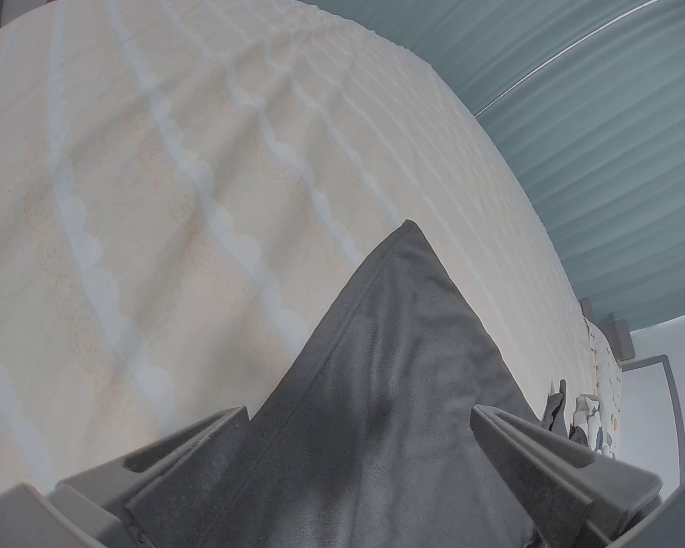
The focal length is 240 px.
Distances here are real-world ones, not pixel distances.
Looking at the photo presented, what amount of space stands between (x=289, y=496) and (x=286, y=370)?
0.068 metres

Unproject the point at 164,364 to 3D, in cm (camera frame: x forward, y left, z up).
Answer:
(9.4, 8.4, -4.0)

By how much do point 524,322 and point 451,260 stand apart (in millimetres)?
220

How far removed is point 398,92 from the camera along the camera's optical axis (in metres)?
0.406

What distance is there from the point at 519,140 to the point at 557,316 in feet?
3.450

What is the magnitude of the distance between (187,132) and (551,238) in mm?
1696

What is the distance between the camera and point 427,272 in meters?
0.214

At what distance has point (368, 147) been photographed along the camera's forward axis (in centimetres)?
25.5

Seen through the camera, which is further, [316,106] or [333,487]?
[316,106]

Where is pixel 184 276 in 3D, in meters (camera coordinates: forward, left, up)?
(0.115, 0.083, 0.000)

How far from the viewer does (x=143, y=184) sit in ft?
0.384

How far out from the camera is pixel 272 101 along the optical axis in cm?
19.7

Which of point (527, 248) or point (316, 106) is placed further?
point (527, 248)

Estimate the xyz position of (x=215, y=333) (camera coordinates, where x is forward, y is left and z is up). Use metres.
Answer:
(0.112, 0.064, -0.029)

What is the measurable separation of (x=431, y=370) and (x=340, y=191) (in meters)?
0.165

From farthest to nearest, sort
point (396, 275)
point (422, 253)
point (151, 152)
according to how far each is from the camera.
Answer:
point (422, 253) → point (396, 275) → point (151, 152)

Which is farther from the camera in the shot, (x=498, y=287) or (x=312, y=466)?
(x=498, y=287)

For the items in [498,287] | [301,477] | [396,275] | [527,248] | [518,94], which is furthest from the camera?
[518,94]

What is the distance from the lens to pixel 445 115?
54.3 centimetres

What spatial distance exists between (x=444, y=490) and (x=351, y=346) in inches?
5.69

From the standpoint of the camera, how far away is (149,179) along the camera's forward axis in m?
0.120

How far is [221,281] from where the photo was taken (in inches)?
4.84

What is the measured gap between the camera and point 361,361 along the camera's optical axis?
0.146 m
